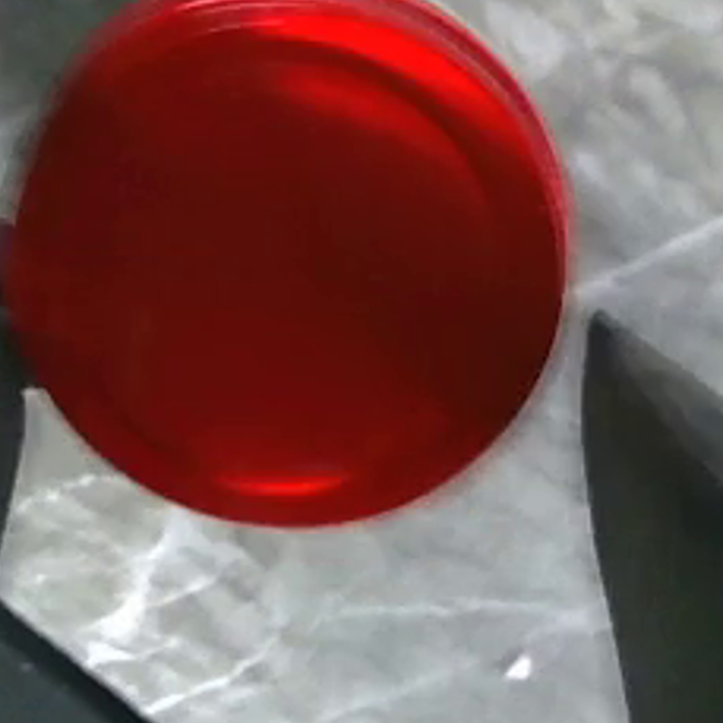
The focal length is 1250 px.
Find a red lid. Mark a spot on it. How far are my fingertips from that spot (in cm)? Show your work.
Where the fingertips would meet: pixel (294, 353), depth ~ 14.9 cm
Red lid: pixel (292, 238), depth ~ 13.5 cm
Ahead = object depth - fingertip depth = 13.5 - 14.9 = -1.4 cm
Right of the fingertips ~ 0.0 cm
Down from the fingertips ~ -1.4 cm
Straight-line distance = sqrt(ahead**2 + right**2 + down**2) = sqrt((-1.4)**2 + 0.0**2 + (-1.4)**2) = 2.0 cm
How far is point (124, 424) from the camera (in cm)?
14.1
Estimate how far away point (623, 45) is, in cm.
25.1
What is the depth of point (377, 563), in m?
0.286
